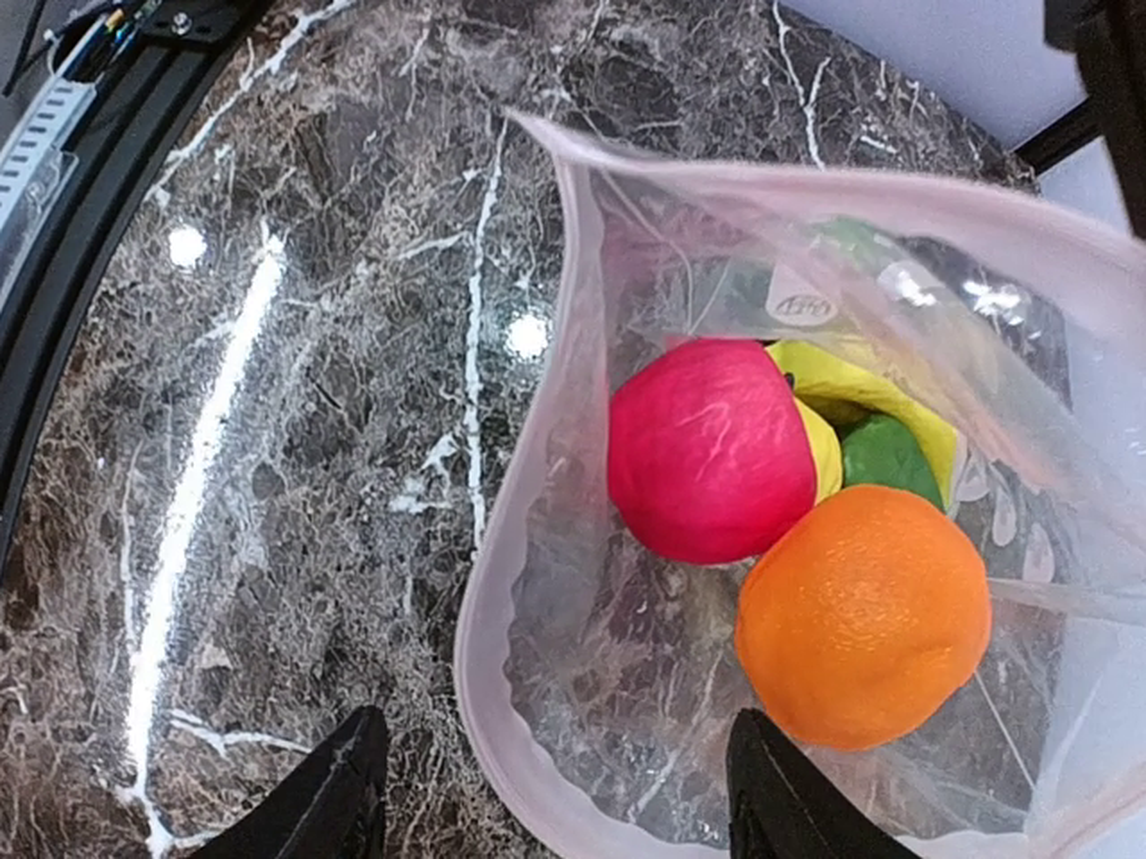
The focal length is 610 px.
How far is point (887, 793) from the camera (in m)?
0.30
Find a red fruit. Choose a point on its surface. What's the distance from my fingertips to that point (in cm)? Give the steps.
Where the fingertips would meet: pixel (558, 741), depth ≈ 9.4 cm
Red fruit: pixel (709, 455), depth ≈ 17.6 cm
Ahead = object depth − fingertip depth = 17.6 − 9.4 = 8.2 cm
Right of the fingertips ≈ 4.5 cm
Down from the fingertips ≈ -4.5 cm
Total distance = √(ahead² + right² + down²) = √(8.2² + 4.5² + (-4.5)²) = 10.4 cm
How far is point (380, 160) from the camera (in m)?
0.30
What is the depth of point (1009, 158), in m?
0.47
